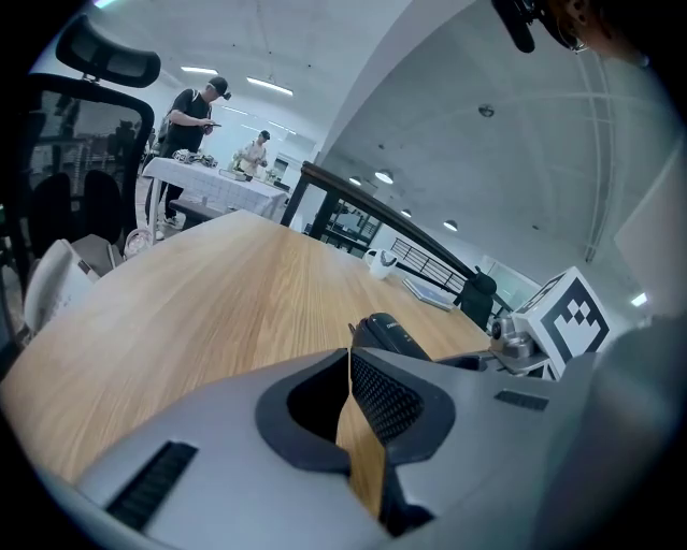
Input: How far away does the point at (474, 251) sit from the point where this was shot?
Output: around 16 feet
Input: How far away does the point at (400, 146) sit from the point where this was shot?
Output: around 11 feet
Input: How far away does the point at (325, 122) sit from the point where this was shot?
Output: around 11 feet
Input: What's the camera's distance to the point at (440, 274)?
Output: around 19 feet
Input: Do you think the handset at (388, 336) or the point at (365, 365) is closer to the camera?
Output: the point at (365, 365)
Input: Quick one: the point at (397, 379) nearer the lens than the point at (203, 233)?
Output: yep
